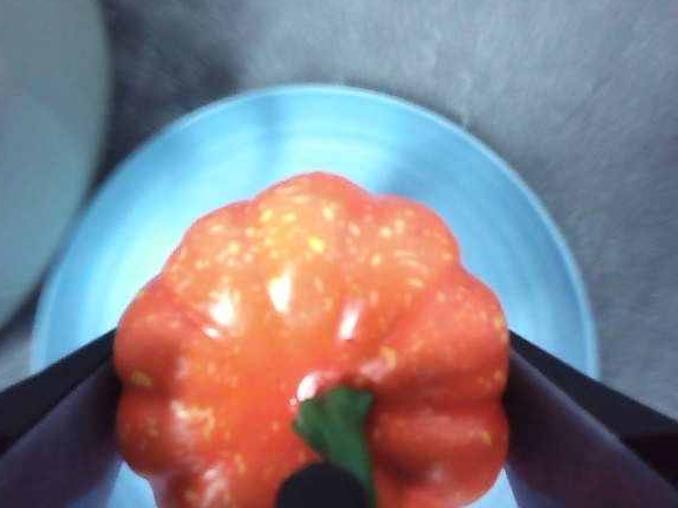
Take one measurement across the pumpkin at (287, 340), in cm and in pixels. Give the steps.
Actual span ~ 7.4 cm
Opposite edges: (115, 340), (508, 340)
Span in pixels = 508 - 115 = 393 px
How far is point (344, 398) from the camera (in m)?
0.086
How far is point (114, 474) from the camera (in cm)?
10.7
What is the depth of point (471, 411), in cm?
9.5
